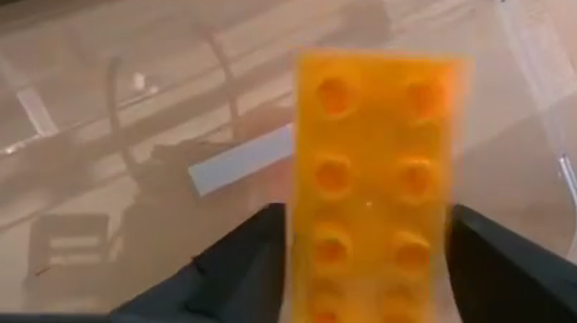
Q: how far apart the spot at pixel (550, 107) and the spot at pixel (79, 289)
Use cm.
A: ~16.7 centimeters.
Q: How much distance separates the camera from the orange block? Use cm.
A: ~9.4 centimeters.
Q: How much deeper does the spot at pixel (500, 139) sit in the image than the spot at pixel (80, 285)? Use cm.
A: ~3.1 centimeters.
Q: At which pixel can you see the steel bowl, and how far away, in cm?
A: Steel bowl not found.
